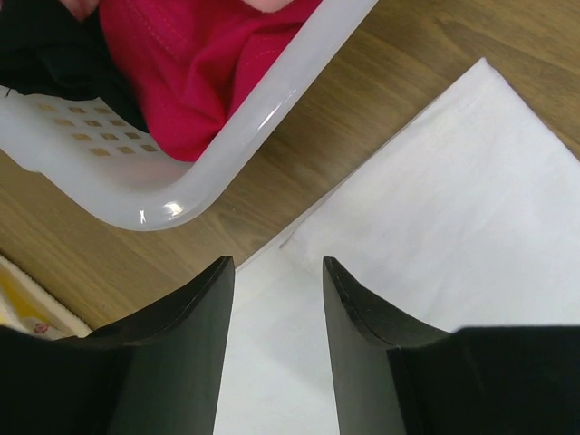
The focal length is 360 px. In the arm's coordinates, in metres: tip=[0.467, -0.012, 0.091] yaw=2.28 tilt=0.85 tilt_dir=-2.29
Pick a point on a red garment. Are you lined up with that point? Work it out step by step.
Red garment: pixel (194, 56)
Going straight down, the gripper lands at: (300, 247)
Offset right in the picture ≈ -0.030 m
Offset up in the picture ≈ 0.084 m
Picture right, in the arm's axes = (cos(yaw), sin(yaw)) = (cos(2.28), sin(2.28)) = (-0.651, 0.759)
Picture up, in the arm's axes = (-sin(yaw), cos(yaw)) = (-0.759, -0.651)
Move = offset right × picture right + offset up × picture up = -0.030 × (-0.651, 0.759) + 0.084 × (-0.759, -0.651) = (-0.044, -0.077) m
Target = tip + move = (0.467, -0.012) + (-0.044, -0.077) = (0.423, -0.089) m
Length of the move = √((-0.044)² + (-0.077)²) = 0.089 m
Lined up (within 0.02 m)? 0.089 ≥ 0.02, so no
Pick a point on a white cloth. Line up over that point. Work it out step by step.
White cloth: pixel (456, 224)
Going straight down, the gripper lands at: (300, 247)
Offset right in the picture ≈ 0.090 m
Offset up in the picture ≈ 0.015 m
Picture right, in the arm's axes = (cos(yaw), sin(yaw)) = (cos(2.28), sin(2.28)) = (-0.651, 0.759)
Picture up, in the arm's axes = (-sin(yaw), cos(yaw)) = (-0.759, -0.651)
Move = offset right × picture right + offset up × picture up = 0.090 × (-0.651, 0.759) + 0.015 × (-0.759, -0.651) = (-0.070, 0.059) m
Target = tip + move = (0.467, -0.012) + (-0.070, 0.059) = (0.397, 0.047) m
Length of the move = √((-0.070)² + 0.059²) = 0.092 m
Lined up already (within 0.02 m)? 0.092 ≥ 0.02, so no
